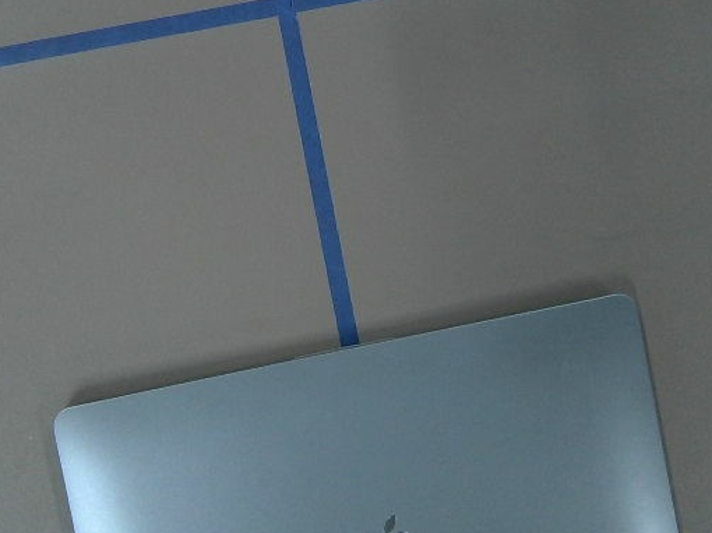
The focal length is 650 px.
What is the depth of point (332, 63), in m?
0.343
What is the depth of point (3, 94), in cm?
33.8
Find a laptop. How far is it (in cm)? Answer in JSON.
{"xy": [493, 436], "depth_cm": 34.2}
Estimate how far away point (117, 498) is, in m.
0.336
